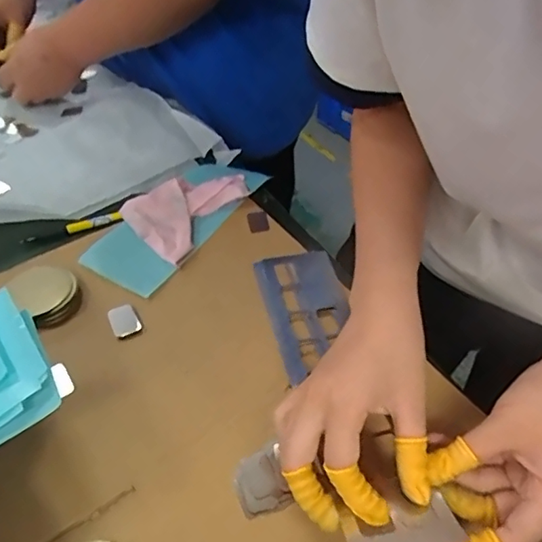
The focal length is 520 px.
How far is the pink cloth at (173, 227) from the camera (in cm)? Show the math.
Edges: (158, 255), (240, 174)
Physical size ≈ 12.6 cm
Size in the image = √((240 − 158)² + (255 − 174)²) = 115 px
Depth = focal length × physical size ÷ size in the image = 520 × 12.6 ÷ 115 = 57.0 cm
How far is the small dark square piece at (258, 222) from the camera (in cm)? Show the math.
Edges: (256, 211), (260, 232)
Physical size ≈ 2.4 cm
Size in the image = √((260 − 256)² + (232 − 211)²) = 21 px
Depth = focal length × physical size ÷ size in the image = 520 × 2.4 ÷ 21 = 59.4 cm
